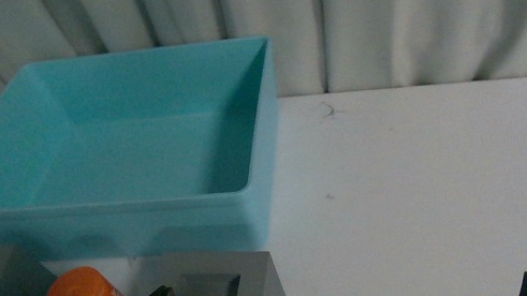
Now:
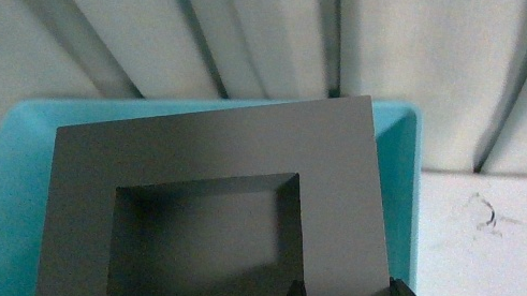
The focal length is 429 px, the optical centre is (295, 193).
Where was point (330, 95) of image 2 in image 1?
[222, 40]
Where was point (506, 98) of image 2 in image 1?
[318, 29]
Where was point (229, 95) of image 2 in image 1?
[162, 46]
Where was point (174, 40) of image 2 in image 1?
[127, 8]
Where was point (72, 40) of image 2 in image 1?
[62, 18]
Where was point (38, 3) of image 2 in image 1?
out of view
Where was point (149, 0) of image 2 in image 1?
out of view
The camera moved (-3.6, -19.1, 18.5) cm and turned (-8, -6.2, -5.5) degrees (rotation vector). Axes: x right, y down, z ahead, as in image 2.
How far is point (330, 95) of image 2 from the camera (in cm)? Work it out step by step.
Match in image 1: (222, 40)
Lens distortion: small
Corrected for the turn = (222, 40) rotated by (8, 6.2, 5.5) degrees = (285, -34)
Disparity in y = -34 - 95 = -129 px
Pixels from centre = -34 - 193 = -227 px
Depth = (focal length * move down - pixels from centre * move ahead) / disparity = (429 * (-19.1) - (-227) * 18.5) / (-129) = (-8193.9 - (-4199.5)) / (-129) = -3994.4 / (-129) = 31.0 cm
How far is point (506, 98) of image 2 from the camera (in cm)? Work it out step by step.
Match in image 1: (318, 29)
Lens distortion: small
Corrected for the turn = (318, 29) rotated by (8, 6.2, 5.5) degrees = (388, -41)
Disparity in y = -41 - 98 = -139 px
Pixels from centre = -41 - 193 = -234 px
Depth = (focal length * move down - pixels from centre * move ahead) / disparity = (429 * (-19.1) - (-234) * 18.5) / (-139) = (-8193.9 - (-4329)) / (-139) = -3864.9 / (-139) = 27.8 cm
